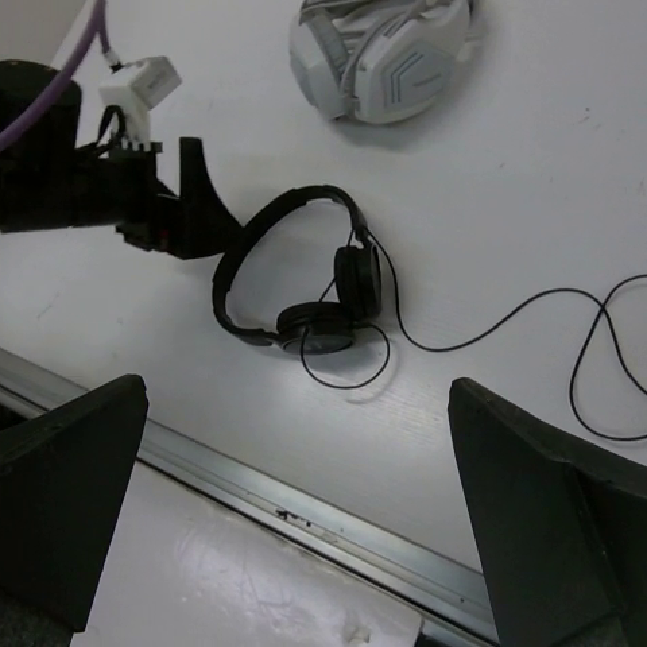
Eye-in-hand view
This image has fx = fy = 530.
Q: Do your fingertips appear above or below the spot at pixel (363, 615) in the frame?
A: above
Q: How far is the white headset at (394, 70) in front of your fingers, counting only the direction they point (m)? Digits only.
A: 0.396
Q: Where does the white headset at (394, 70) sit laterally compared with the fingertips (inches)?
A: right by 2.9
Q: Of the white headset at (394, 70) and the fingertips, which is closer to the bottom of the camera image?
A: the fingertips
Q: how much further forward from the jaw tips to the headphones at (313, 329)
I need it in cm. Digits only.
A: 20.1
